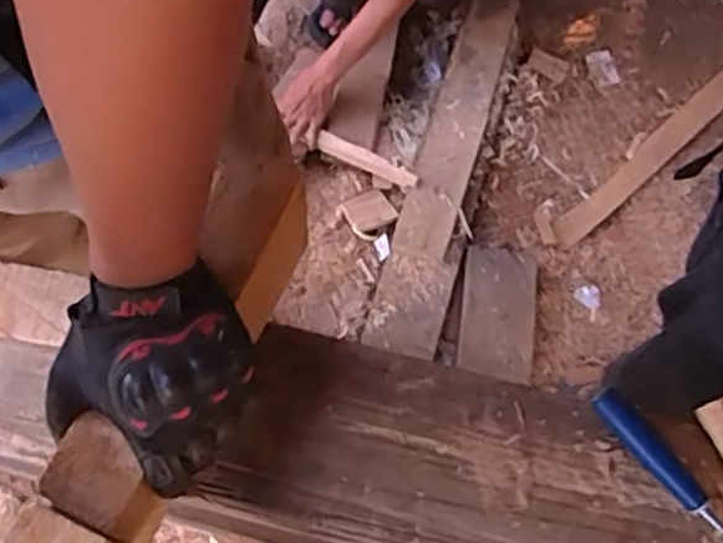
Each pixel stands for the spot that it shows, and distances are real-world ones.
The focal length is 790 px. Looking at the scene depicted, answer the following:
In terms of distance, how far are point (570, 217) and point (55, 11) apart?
1249 millimetres

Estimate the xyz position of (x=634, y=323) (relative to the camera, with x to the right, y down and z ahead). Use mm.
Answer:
(464, 92, 1376)

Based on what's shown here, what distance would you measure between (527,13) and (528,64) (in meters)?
0.119

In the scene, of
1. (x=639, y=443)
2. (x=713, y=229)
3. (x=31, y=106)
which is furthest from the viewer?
(x=713, y=229)

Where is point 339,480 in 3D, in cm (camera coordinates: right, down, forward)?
(-1.8, 15.9, 59.1)

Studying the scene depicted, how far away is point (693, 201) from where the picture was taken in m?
1.477

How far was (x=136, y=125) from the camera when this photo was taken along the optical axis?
331mm

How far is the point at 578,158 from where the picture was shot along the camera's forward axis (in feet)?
4.941

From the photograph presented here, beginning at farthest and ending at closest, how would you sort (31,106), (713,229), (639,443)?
(713,229)
(639,443)
(31,106)

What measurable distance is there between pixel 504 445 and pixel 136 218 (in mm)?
352

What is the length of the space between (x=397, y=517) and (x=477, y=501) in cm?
6.2

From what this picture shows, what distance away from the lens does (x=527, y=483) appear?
0.596 m

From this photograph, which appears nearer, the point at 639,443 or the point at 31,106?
the point at 31,106

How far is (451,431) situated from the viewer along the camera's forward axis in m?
0.614

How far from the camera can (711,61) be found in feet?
5.117

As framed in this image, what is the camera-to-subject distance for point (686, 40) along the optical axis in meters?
1.580

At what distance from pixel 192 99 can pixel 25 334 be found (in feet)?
1.227

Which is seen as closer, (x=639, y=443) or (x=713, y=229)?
(x=639, y=443)

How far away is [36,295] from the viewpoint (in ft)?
2.034

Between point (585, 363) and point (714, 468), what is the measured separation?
75.0cm

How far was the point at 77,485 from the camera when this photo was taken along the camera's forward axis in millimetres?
457

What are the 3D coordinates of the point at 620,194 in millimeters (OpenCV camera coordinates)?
(469, -136, 1473)
